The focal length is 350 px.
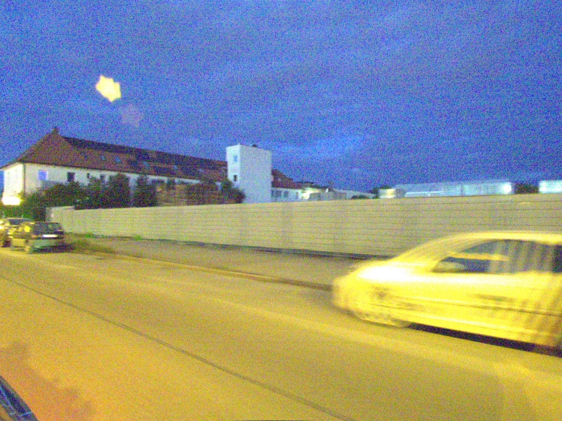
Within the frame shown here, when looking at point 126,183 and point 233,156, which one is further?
point 233,156

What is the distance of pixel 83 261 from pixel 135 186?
3818 centimetres

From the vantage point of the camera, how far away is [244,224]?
52.7ft

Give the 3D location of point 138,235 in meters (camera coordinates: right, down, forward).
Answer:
(-8.99, 1.53, 21.97)

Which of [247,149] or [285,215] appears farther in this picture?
[247,149]

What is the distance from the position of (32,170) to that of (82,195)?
590 cm

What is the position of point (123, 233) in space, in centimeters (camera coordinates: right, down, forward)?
(-1054, 153, 2329)

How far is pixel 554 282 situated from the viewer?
3879mm

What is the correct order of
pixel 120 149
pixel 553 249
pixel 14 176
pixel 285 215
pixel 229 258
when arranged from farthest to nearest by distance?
pixel 120 149, pixel 14 176, pixel 285 215, pixel 229 258, pixel 553 249

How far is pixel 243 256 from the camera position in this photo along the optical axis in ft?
44.9

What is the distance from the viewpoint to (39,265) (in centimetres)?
1230

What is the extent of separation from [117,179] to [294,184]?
4159 centimetres

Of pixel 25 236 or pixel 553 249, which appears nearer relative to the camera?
pixel 553 249

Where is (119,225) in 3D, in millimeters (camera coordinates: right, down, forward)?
(-11012, 973, 23641)

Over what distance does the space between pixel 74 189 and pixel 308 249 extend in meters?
37.4

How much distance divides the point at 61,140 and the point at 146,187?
11624 millimetres

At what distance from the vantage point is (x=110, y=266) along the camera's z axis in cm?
1230

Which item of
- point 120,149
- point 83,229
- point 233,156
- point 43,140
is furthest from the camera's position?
point 233,156

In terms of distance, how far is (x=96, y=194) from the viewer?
4246 cm

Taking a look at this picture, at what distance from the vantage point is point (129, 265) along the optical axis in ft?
42.3

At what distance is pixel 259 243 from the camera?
50.4ft

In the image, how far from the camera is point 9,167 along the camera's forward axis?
41.4 meters

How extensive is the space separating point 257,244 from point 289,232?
6.16 ft
